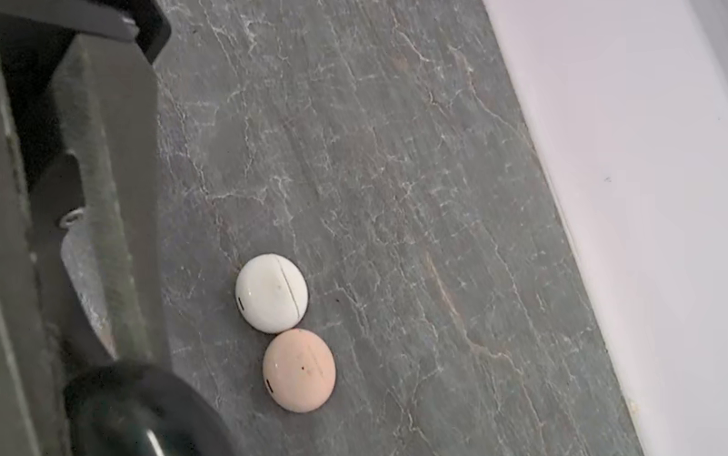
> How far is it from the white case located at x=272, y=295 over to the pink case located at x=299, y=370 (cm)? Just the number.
4.9
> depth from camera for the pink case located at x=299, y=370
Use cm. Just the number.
38.3
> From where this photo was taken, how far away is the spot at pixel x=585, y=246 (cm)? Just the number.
65.1
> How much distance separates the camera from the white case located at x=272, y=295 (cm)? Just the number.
39.4
